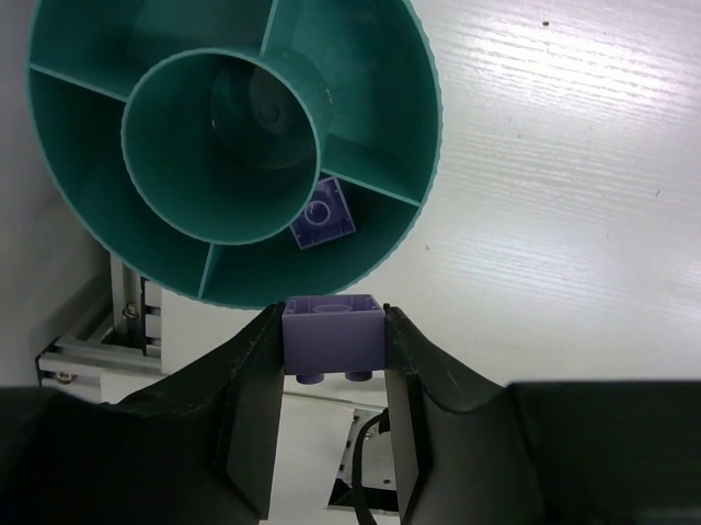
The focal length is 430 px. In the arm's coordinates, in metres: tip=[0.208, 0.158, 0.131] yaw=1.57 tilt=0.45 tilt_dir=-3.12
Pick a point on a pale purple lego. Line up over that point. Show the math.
Pale purple lego: pixel (332, 333)
Where the gripper would land: (335, 316)
Error right in the image ≈ 0.000 m
Error up in the image ≈ 0.004 m
Image right, in the arm's axes = (cos(yaw), sin(yaw)) = (cos(1.57), sin(1.57)) = (0.001, 1.000)
Image up, in the arm's axes = (-sin(yaw), cos(yaw)) = (-1.000, 0.001)
Move = error right × image right + error up × image up = 0.000 × (0.001, 1.000) + 0.004 × (-1.000, 0.001) = (-0.004, 0.000) m
Goal = tip + move = (0.208, 0.158) + (-0.004, 0.000) = (0.204, 0.158) m
Length of the move = √((-0.004)² + 0.000²) = 0.004 m
Lined up before the move (within 0.02 m)? 0.004 < 0.02, so yes
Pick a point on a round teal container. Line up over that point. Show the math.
Round teal container: pixel (193, 120)
Where the gripper would land: (335, 316)
Error right in the image ≈ -0.063 m
Error up in the image ≈ 0.059 m
Image right, in the arm's axes = (cos(yaw), sin(yaw)) = (cos(1.57), sin(1.57)) = (0.001, 1.000)
Image up, in the arm's axes = (-sin(yaw), cos(yaw)) = (-1.000, 0.001)
Move = error right × image right + error up × image up = -0.063 × (0.001, 1.000) + 0.059 × (-1.000, 0.001) = (-0.059, -0.063) m
Goal = tip + move = (0.208, 0.158) + (-0.059, -0.063) = (0.149, 0.095) m
Length of the move = √((-0.059)² + (-0.063)²) = 0.086 m
Lined up before the move (within 0.02 m)? 0.086 ≥ 0.02, so no
